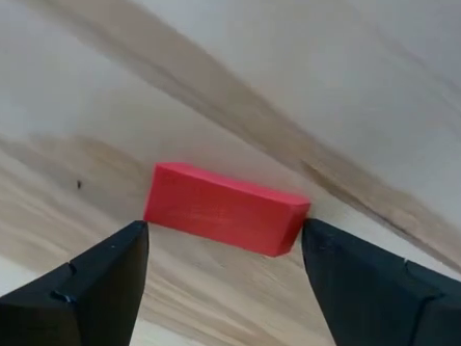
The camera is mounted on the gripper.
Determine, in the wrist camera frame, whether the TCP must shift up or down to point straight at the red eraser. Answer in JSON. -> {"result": "up"}
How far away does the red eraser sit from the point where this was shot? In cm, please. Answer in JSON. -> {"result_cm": 10}
